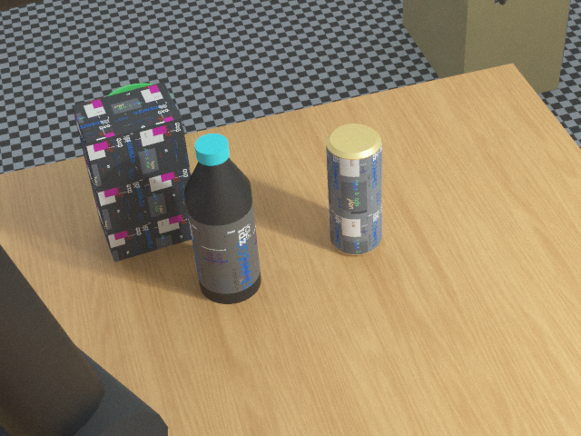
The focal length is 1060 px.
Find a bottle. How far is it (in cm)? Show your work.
Pixel: (222, 224)
Edges: (189, 222), (253, 215)
Size in the image = √((253 − 189)² + (222 − 215)²) = 64 px
True size ≈ 6.0 cm
Depth = focal length × true size ÷ size in the image = 1060 × 6.0 ÷ 64 = 99.4 cm
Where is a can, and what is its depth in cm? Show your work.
Pixel: (354, 188)
Edges: (327, 189), (380, 188)
Size in the image = √((380 − 327)² + (189 − 188)²) = 53 px
True size ≈ 5.1 cm
Depth = focal length × true size ÷ size in the image = 1060 × 5.1 ÷ 53 = 102.0 cm
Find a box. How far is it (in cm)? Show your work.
Pixel: (136, 168)
Edges: (122, 92), (160, 248)
Size in the image = √((160 − 122)² + (248 − 92)²) = 161 px
True size ≈ 16.8 cm
Depth = focal length × true size ÷ size in the image = 1060 × 16.8 ÷ 161 = 110.6 cm
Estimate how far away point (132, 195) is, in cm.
105.1
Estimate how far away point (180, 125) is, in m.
1.018
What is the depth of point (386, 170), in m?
1.181
